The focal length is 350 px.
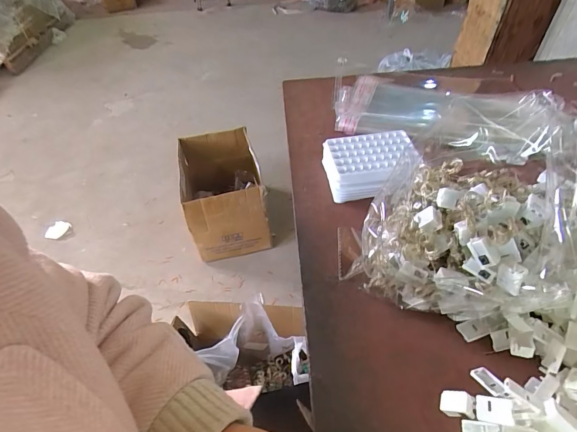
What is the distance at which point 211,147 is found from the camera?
1.405 m

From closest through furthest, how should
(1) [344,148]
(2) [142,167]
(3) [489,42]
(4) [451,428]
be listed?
(4) [451,428], (1) [344,148], (3) [489,42], (2) [142,167]

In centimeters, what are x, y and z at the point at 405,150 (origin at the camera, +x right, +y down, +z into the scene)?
(16.9, -9.6, 50.1)

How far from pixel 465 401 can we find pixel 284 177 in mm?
1343

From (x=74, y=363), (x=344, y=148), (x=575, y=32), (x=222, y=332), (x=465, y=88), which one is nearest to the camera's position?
(x=74, y=363)

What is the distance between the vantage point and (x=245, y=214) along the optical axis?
1.141m

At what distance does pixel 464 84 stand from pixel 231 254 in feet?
3.014

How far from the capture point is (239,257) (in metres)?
1.325

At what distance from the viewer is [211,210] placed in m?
1.134

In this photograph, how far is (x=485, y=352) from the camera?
1.126 feet

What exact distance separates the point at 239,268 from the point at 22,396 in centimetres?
112.2

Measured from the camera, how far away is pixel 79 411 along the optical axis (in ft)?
0.647

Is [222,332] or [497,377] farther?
[222,332]

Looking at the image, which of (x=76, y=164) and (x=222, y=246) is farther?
(x=76, y=164)

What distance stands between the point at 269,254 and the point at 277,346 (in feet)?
1.768

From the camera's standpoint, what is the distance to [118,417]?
0.703 feet

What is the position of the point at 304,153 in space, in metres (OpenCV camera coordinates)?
(0.027, -0.105, 0.578)

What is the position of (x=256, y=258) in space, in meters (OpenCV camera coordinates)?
(-0.124, 0.164, 1.323)

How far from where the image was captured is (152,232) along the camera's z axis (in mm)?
1426

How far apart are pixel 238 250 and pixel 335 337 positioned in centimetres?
95.6

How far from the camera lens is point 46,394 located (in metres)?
0.189

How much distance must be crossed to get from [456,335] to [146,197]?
1428 millimetres
